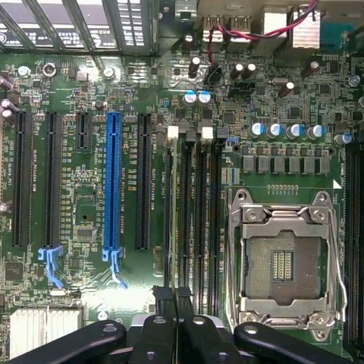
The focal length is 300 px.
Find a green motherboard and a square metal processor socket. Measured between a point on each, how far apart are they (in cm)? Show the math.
Green motherboard: pixel (90, 90), depth ≈ 20.5 cm
Square metal processor socket: pixel (283, 263), depth ≈ 20.2 cm
Gap in the image plane ≈ 17.7 cm
Depth gap = 20.5 - 20.2 = 0.3 cm
Straight-line distance = √(gap in the image plane² + depth gap²) = √(17.7² + 0.3²) = 17.7 cm
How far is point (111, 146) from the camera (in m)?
0.198
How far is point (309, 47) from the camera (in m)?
0.178
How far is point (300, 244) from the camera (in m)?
0.202
